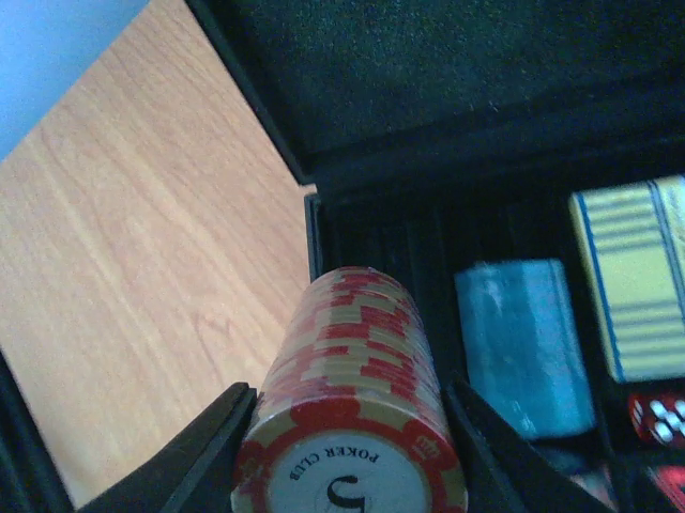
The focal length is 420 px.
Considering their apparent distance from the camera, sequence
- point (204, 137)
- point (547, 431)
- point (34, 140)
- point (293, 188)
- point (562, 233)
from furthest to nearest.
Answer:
point (34, 140), point (204, 137), point (293, 188), point (562, 233), point (547, 431)

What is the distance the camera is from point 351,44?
13.2 cm

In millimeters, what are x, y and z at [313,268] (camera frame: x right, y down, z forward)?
(-12, 5, 172)

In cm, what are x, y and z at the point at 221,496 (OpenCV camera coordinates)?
(-2.1, 4.1, 7.0)

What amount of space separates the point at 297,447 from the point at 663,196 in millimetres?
147

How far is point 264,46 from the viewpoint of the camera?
0.431 feet

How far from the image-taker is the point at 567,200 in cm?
15.5

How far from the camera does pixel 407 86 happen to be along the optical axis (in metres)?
0.145

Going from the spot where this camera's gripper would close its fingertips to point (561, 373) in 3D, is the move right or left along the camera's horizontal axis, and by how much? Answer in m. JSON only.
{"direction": "right", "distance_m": 0.070}

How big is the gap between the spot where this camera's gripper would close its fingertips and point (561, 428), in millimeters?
81

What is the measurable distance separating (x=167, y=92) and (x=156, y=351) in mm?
158

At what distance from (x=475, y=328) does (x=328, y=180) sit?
0.263 feet

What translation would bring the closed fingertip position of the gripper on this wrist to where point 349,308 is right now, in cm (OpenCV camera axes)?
(0.1, -2.2, 0.3)

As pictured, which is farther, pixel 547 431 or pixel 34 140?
pixel 34 140

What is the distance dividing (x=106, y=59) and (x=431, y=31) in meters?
0.251

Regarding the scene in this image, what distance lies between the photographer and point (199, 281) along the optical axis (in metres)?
0.226

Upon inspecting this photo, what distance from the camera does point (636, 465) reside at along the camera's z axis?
0.457ft

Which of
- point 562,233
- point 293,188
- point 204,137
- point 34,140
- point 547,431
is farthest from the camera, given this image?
point 34,140

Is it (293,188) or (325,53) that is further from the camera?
(293,188)

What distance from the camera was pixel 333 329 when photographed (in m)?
0.088

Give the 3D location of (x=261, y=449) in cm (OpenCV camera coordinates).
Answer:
(-1.3, 3.1, 6.7)

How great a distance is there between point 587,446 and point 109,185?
0.279 m

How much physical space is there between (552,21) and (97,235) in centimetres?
25.6

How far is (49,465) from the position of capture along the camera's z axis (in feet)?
0.764

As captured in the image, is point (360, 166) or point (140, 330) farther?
point (140, 330)

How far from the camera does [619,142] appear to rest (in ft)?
0.464

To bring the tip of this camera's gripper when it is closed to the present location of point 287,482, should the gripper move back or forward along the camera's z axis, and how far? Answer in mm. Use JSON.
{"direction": "back", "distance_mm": 27}
